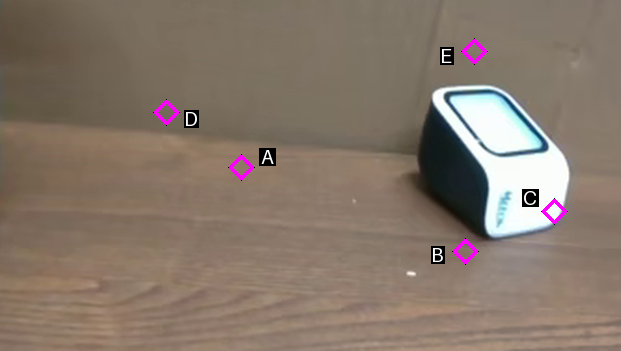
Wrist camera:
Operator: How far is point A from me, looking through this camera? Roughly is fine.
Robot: Roughly 57 cm from the viewpoint.
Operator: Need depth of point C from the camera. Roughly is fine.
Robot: The camera is 52 cm from point C.
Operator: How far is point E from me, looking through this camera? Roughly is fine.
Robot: About 61 cm from the camera.
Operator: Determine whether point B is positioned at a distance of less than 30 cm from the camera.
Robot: Nope
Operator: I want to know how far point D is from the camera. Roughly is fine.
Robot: Maybe 62 cm.
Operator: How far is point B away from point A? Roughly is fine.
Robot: Looks like 22 cm.
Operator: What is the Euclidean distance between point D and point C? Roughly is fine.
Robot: 38 cm
